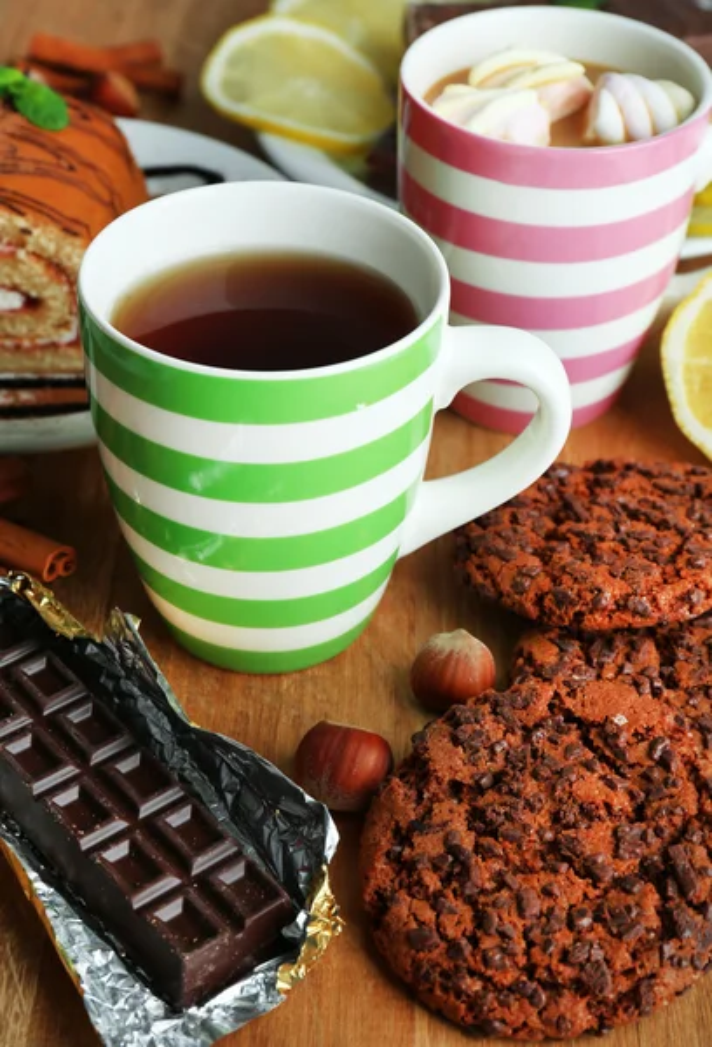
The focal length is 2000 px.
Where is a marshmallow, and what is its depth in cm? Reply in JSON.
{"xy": [496, 112], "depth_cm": 55.3}
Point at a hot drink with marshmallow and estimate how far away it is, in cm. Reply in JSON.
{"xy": [557, 100], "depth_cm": 56.9}
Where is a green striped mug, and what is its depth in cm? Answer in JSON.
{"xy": [292, 444], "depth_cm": 46.9}
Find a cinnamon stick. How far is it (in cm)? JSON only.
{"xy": [93, 54], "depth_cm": 74.5}
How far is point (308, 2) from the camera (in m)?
0.764
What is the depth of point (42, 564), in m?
0.539
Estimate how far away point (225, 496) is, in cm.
47.8
